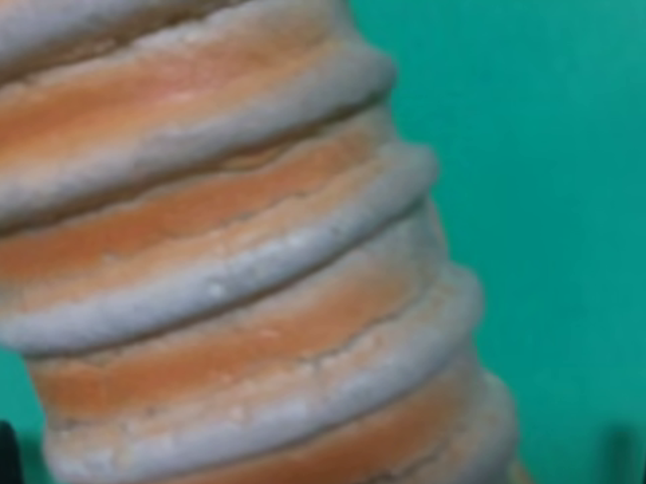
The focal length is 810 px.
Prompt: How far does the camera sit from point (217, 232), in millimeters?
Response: Its depth is about 91 mm.

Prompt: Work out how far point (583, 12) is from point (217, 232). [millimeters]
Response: Looks like 71 mm.

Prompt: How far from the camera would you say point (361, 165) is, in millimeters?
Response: The camera is 95 mm from point (361, 165).

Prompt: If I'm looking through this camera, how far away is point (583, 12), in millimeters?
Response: 126 mm.

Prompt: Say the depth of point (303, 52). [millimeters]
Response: That's 90 mm.

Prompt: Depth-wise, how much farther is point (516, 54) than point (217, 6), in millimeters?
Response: Around 39 mm, I think.

